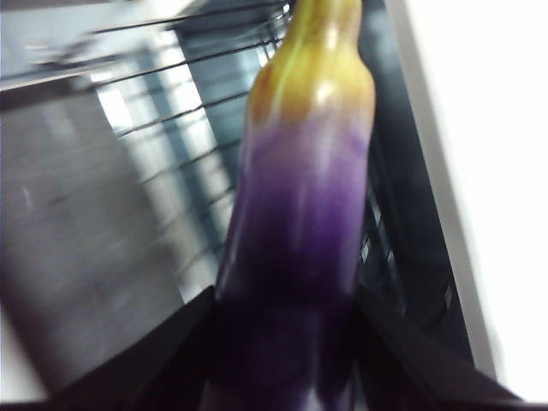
camera range to the eggplant located at (x=295, y=248): 9.1 cm.
the spot at (x=457, y=132) depth value: 12.9 cm.
sensor-to-spot at (x=517, y=182) distance: 14.9 cm.
viewer distance to the spot at (x=315, y=191): 9.2 cm.
more remote of the spot at (x=270, y=359) and the spot at (x=456, y=92): The spot at (x=456, y=92).
